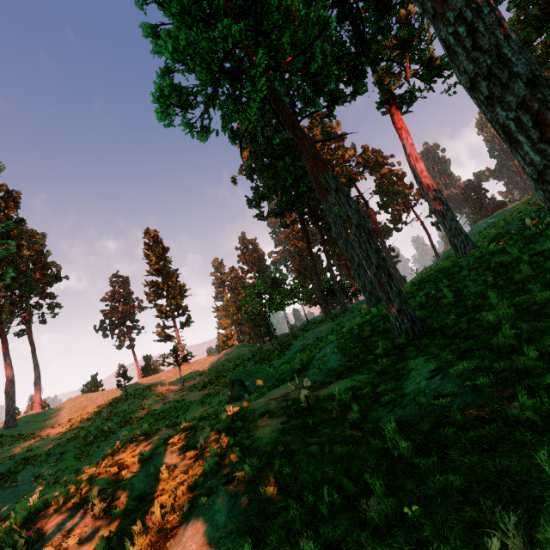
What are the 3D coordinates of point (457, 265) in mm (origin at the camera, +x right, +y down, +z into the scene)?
(8124, -440, 12234)

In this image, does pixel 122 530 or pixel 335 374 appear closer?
pixel 122 530

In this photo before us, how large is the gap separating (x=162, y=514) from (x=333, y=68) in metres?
17.2

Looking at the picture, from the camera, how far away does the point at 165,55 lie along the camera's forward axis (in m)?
7.69

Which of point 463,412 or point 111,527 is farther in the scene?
point 111,527

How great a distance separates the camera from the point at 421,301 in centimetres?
1021

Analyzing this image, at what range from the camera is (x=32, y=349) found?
40.4 metres

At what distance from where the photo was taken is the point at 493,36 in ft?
18.8

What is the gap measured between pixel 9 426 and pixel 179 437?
32.4 metres

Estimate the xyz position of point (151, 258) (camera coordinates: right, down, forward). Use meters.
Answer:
(-20.60, -2.80, 45.94)

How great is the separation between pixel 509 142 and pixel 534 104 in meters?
0.71

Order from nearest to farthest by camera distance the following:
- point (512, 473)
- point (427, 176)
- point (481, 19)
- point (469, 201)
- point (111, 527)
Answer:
point (512, 473) → point (481, 19) → point (111, 527) → point (427, 176) → point (469, 201)

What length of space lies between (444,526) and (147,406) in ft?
81.7

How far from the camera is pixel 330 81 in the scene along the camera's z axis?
12898 millimetres

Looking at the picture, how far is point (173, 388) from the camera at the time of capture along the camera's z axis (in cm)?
3189

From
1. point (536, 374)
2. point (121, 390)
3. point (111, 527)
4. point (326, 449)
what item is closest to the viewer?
point (536, 374)

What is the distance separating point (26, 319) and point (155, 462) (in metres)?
47.4

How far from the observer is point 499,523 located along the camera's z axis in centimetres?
237

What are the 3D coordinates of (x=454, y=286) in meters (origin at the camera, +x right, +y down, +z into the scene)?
(6.73, 0.44, 10.34)

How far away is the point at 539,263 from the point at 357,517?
27.6ft

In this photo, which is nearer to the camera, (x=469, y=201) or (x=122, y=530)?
(x=122, y=530)

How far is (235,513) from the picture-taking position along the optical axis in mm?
4676

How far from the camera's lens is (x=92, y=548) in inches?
235
